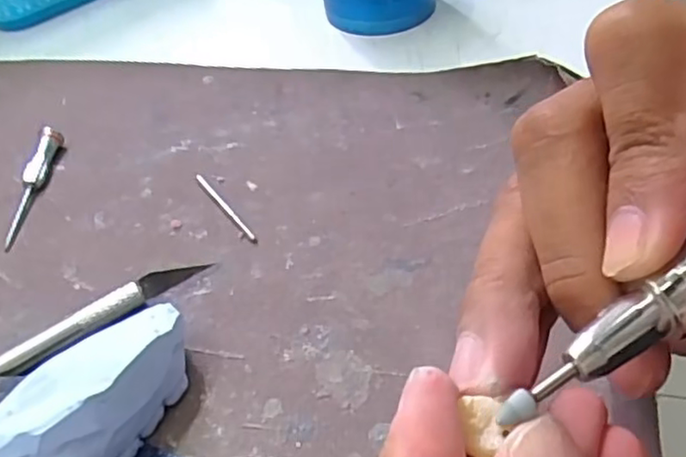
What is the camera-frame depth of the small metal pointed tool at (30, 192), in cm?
24.7
